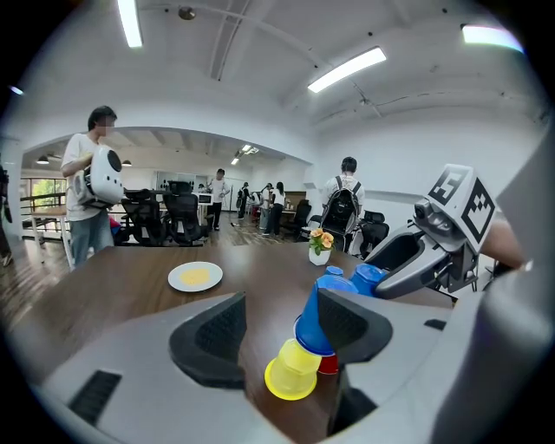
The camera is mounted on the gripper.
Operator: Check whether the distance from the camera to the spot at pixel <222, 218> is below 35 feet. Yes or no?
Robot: yes
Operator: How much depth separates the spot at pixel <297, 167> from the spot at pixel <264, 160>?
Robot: approx. 4.2 feet
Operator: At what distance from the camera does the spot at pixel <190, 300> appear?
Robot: approx. 0.8 feet
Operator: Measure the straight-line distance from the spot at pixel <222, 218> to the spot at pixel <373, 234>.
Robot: approx. 16.5 feet
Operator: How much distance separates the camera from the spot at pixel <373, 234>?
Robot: approx. 5.5 feet
